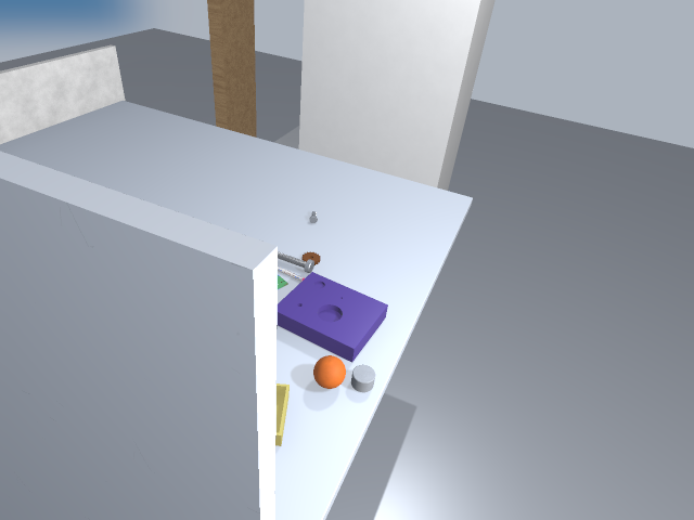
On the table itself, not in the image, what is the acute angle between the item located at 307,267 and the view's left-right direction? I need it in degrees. 24
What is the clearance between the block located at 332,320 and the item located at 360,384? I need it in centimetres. 3.0
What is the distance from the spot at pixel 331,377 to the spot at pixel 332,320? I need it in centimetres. 15.9
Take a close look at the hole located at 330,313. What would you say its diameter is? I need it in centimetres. 5.0
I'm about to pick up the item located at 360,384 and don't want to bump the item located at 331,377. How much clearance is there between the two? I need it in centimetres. 1.2
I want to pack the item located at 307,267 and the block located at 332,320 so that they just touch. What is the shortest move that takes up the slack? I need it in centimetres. 3.2
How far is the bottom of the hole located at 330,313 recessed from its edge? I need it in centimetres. 1.3
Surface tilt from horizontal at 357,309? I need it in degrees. 0
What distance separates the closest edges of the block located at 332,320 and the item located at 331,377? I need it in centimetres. 3.6
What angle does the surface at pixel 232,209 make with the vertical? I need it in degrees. 90
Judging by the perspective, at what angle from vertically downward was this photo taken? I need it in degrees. 53
